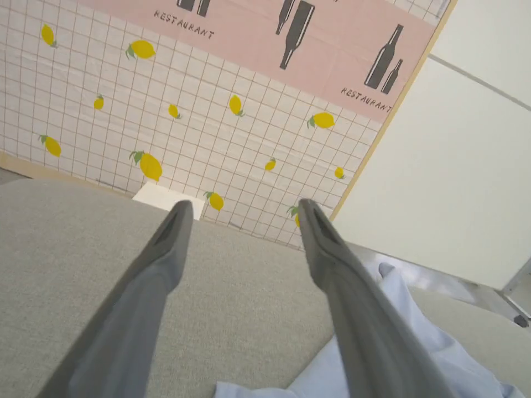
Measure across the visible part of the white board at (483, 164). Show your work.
True size ~ 77.2 cm
Endpoints: (427, 266), (517, 106)
Size in pixels = sqrt((517 - 427)**2 + (266 - 106)**2) = 184 px
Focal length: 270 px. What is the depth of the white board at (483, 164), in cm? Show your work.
Distance from the camera = focal length * true size / size in pixels = 270 * 77.2 / 184 = 113.3 cm
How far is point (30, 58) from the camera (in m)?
0.815
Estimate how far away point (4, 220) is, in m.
0.326
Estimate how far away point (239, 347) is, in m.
0.271
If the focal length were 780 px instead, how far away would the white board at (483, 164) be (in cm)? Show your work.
Distance from the camera = focal length * true size / size in pixels = 780 * 77.2 / 184 = 327.3 cm
